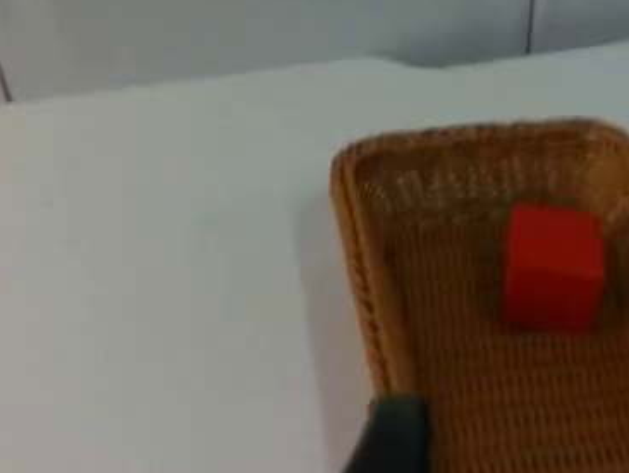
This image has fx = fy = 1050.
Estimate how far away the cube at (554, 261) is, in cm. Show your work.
Physical size ~ 6.6 cm
Endpoints: (551, 330), (558, 208)
Size in the image = sqrt((558 - 551)**2 + (330 - 208)**2) = 122 px
Depth = focal length * physical size / size in the image = 1050 * 6.6 / 122 = 56.8 cm
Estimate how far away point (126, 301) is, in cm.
61.7
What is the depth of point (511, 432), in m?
0.536
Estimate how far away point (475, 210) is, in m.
0.652
